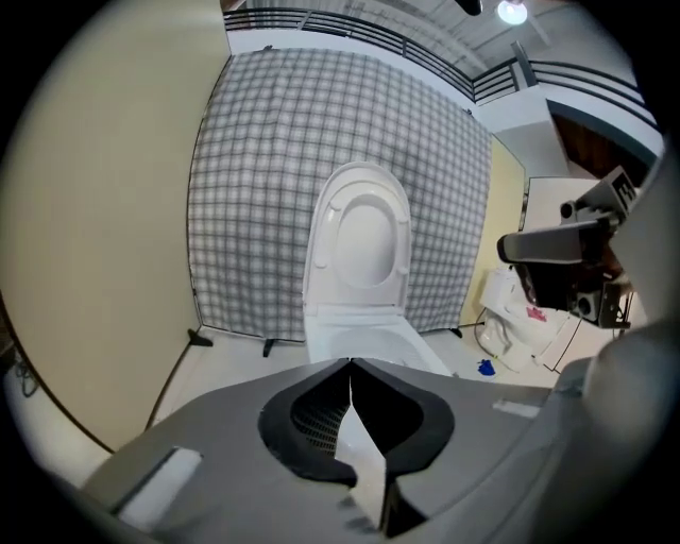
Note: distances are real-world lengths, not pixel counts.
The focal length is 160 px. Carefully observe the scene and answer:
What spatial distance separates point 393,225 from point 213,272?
0.92 meters

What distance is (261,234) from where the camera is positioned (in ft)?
2.29

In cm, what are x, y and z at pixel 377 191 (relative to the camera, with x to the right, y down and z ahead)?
(11.5, -27.5, 50.1)

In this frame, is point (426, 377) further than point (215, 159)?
No

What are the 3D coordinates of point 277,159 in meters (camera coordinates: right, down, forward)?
(-0.299, -0.518, 0.613)

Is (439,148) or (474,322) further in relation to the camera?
(474,322)

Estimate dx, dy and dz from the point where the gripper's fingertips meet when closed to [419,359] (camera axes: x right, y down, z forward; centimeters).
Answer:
(20.7, 19.3, 29.1)

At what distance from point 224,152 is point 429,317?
1.63 meters

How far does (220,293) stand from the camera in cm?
76.2

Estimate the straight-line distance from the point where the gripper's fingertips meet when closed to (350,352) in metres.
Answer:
0.44

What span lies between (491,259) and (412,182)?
1.11m

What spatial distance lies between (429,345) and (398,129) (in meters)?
1.40

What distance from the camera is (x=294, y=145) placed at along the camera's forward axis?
0.60 meters

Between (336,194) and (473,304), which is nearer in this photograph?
(336,194)

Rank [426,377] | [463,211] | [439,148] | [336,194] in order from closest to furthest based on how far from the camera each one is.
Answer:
[426,377], [336,194], [439,148], [463,211]

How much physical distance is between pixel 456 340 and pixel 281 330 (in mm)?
1336

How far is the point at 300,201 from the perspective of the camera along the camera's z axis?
67.9cm

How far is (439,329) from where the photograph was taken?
1.25m

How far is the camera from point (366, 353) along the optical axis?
51.0 centimetres

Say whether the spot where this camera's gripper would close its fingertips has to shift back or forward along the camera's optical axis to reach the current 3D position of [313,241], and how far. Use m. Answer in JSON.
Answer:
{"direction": "forward", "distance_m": 0.369}

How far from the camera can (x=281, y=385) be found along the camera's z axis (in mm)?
69

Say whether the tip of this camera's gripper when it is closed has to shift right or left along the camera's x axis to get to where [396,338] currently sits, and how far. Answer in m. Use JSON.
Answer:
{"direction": "right", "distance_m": 0.167}

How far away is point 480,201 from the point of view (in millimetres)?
917

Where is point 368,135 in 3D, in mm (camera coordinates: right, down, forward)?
(118, -663, 627)

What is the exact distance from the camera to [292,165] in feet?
2.06

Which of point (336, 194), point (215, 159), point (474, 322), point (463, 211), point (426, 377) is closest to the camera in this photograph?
point (426, 377)

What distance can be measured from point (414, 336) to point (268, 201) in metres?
0.81
